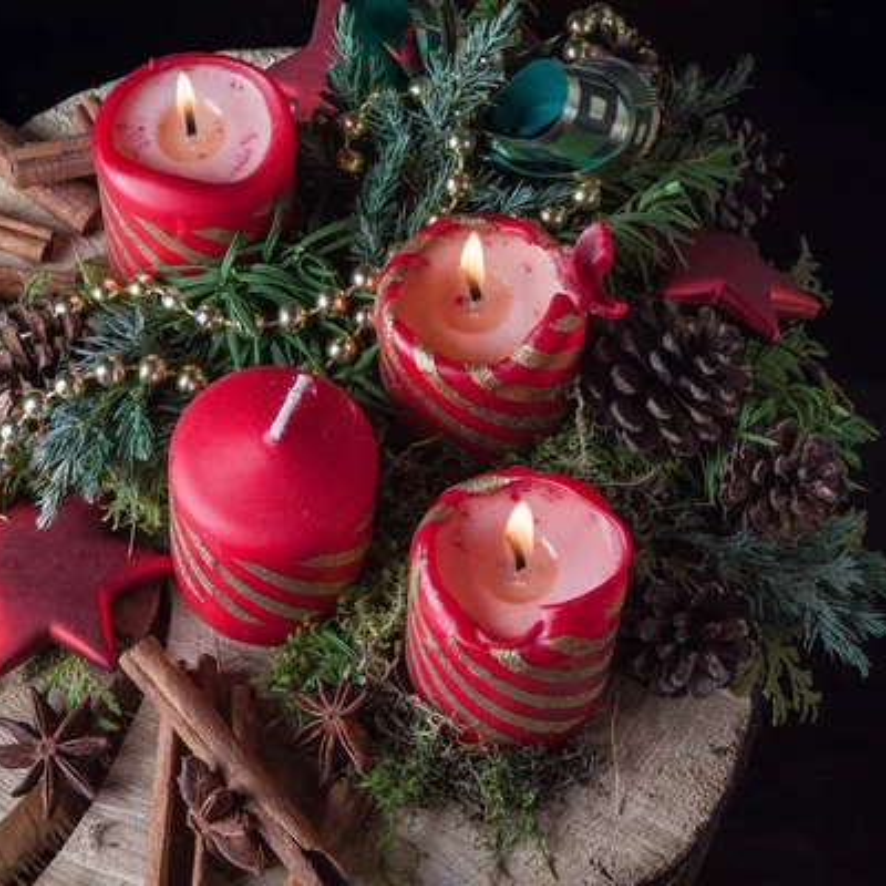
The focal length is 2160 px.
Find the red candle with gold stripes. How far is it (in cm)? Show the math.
Pixel: (517, 605)
Opposite edges: (499, 743), (532, 470)
Span in pixels = √((532 − 499)² + (743 − 470)²) = 275 px
Real span ≈ 7.5 cm
Depth = focal length × real span / span in pixels = 2160 × 7.5 / 275 = 58.9 cm
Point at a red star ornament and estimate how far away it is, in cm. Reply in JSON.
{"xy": [47, 583], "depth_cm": 64.4}
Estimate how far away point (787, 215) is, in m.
0.893
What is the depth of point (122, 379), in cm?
64.9
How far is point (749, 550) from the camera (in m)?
0.642
